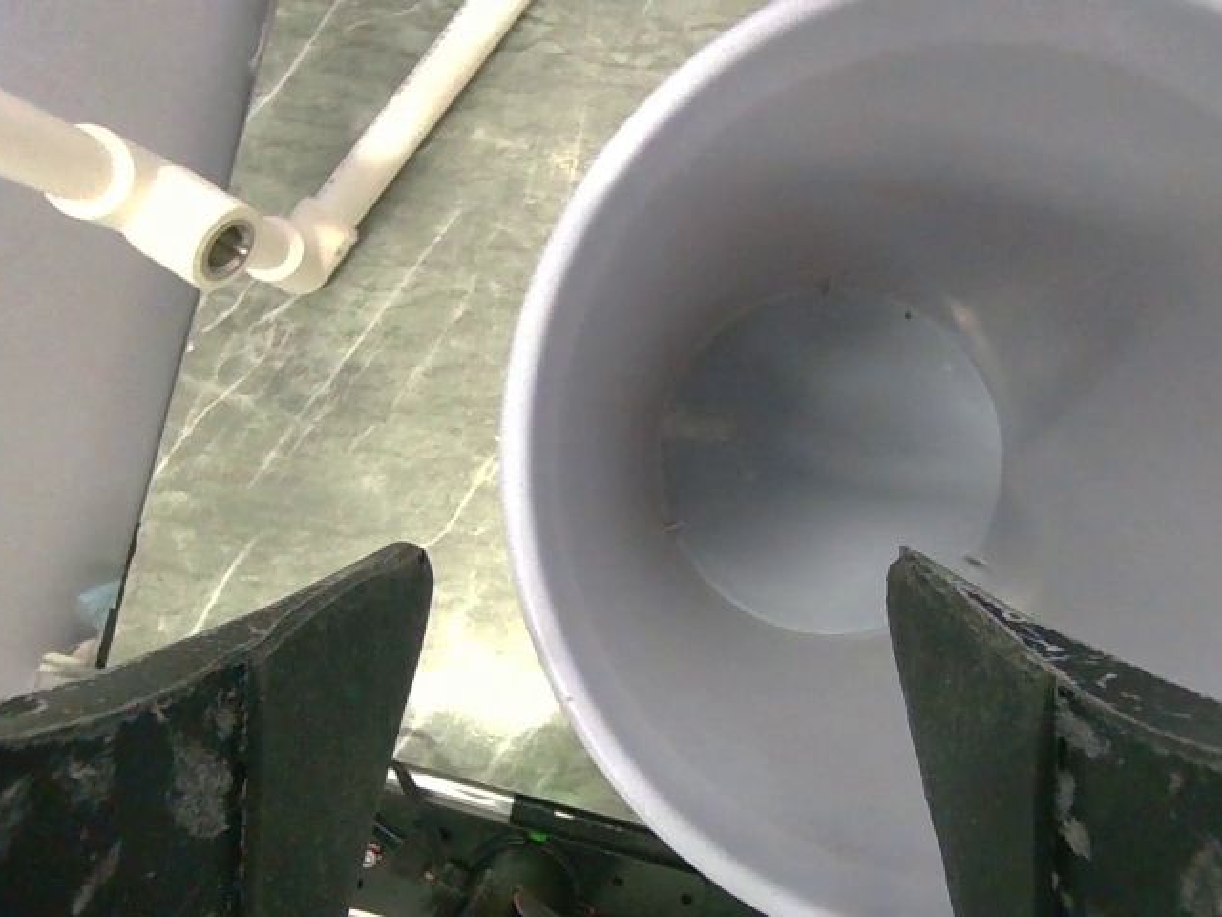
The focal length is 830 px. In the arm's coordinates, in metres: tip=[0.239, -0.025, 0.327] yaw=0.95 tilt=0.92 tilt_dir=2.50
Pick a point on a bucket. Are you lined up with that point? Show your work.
Bucket: at (1014, 295)
Spot straight below the gripper: (661, 513)
Gap right in the picture ≈ 0.165 m
Gap up in the picture ≈ 0.107 m
Picture right, in the arm's axes = (cos(yaw), sin(yaw)) = (cos(0.95), sin(0.95)) = (0.582, 0.813)
Picture up, in the arm's axes = (-sin(yaw), cos(yaw)) = (-0.813, 0.582)
Move = gap right · picture right + gap up · picture up = 0.165 · (0.582, 0.813) + 0.107 · (-0.813, 0.582) = (0.009, 0.196) m
Goal = tip + move = (0.239, -0.025) + (0.009, 0.196) = (0.248, 0.171) m
Distance to move = √(0.009² + 0.196²) = 0.196 m
Lined up (within 0.02 m)? 0.196 ≥ 0.02, so no
